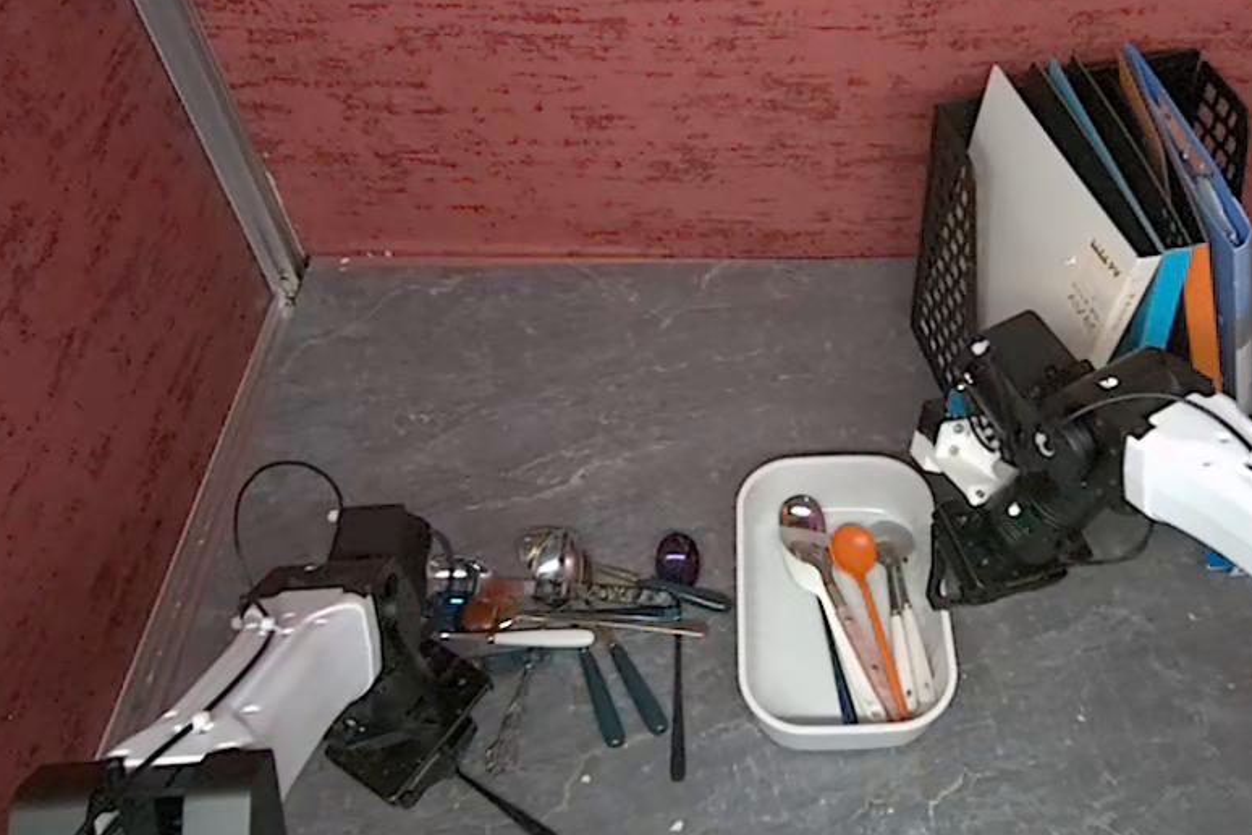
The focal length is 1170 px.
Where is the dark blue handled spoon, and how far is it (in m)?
(801, 517), 1.014 m
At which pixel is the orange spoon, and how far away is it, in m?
(853, 549), 0.996 m
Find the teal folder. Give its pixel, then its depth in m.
(1160, 271), 0.827 m
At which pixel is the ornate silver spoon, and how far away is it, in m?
(502, 756), 0.897 m
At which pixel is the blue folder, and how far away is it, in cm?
(1233, 237), 84.5 cm
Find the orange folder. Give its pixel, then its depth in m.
(1202, 288), 0.874 m
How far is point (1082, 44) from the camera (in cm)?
105.4
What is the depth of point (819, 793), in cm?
88.2
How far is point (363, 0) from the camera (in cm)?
103.0
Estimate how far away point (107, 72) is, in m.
0.960
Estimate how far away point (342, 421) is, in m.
1.103
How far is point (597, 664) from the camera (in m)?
0.945
